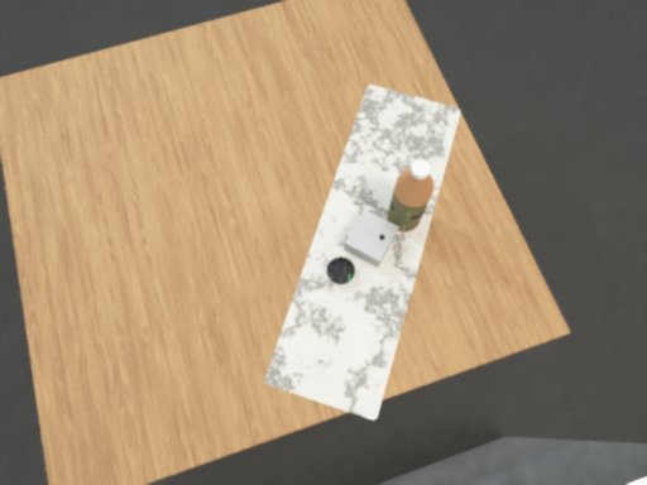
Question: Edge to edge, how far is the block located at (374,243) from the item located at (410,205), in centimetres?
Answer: approx. 0.8 centimeters

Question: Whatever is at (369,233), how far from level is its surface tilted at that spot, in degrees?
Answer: approx. 0°

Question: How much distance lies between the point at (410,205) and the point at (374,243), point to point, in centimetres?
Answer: approx. 11.6 centimeters

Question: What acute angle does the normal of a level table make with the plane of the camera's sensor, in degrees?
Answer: approx. 70°

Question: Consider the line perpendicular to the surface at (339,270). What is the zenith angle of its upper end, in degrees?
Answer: approx. 2°

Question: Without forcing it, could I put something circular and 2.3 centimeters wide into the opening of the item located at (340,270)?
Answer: yes

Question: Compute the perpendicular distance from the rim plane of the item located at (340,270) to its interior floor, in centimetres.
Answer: approx. 1.1 centimeters

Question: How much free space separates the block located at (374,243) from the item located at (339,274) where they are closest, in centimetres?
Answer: approx. 1.6 centimeters

